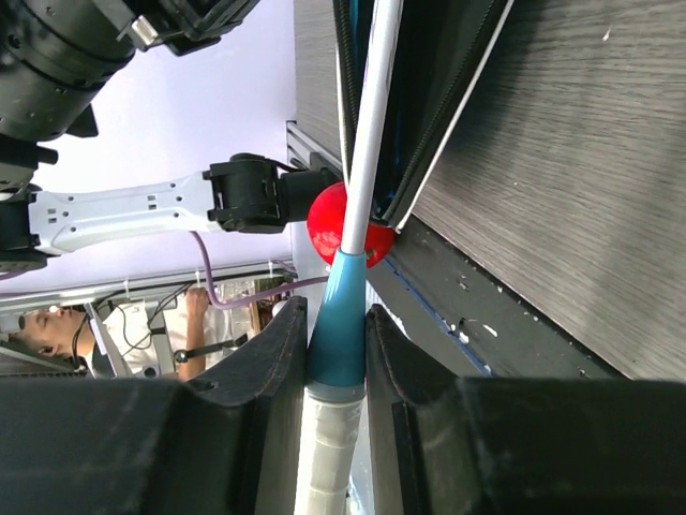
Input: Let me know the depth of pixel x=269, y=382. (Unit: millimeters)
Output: Around 75mm.
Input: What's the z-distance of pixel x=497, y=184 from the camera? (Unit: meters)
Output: Around 0.238m.
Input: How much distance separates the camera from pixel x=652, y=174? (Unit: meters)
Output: Around 0.153m.
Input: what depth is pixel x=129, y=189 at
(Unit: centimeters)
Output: Around 46.4cm.
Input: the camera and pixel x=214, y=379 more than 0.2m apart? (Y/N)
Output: N.
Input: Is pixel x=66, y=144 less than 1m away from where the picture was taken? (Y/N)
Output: Y.
